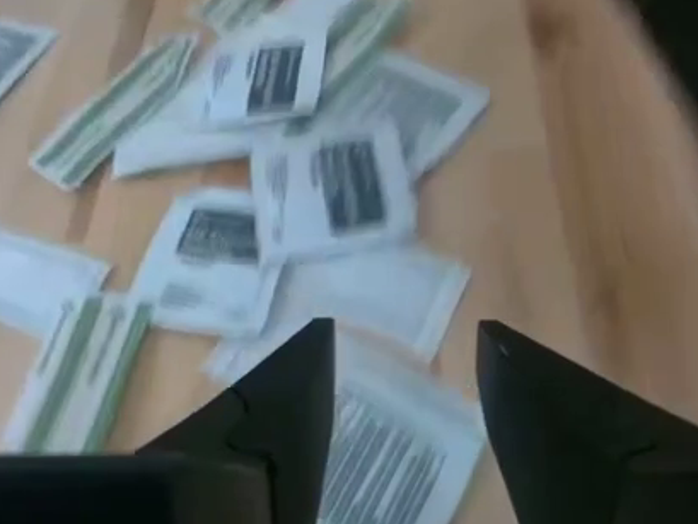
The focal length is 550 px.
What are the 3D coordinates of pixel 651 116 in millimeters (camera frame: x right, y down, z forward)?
(110, -53, 197)

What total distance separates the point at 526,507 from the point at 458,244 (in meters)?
0.111

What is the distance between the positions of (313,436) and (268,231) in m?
0.120

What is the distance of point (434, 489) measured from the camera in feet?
0.501

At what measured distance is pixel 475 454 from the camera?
6.11 inches

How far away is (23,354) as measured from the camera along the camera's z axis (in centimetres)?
18.9

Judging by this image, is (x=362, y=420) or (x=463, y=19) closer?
(x=362, y=420)

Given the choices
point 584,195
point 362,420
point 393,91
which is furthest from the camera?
point 393,91

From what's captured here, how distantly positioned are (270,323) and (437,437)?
0.208 ft

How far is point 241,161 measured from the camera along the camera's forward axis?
21.3cm

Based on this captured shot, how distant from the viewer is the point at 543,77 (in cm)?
21.2

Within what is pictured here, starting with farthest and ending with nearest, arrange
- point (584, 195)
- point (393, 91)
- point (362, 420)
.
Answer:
point (393, 91) > point (584, 195) > point (362, 420)

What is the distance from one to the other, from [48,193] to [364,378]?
14.8 centimetres

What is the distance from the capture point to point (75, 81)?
0.247 m

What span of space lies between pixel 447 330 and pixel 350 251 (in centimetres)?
4.2

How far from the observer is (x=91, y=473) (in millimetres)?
35

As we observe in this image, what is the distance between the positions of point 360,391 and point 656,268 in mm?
100

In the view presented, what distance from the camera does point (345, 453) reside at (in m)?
0.160

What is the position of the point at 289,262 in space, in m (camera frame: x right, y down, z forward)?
(-0.020, 0.000, 0.189)

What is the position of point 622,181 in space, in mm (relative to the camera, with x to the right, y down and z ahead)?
(94, -28, 187)

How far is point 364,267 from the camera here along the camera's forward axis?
7.30 inches

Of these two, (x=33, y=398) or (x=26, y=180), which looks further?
(x=26, y=180)
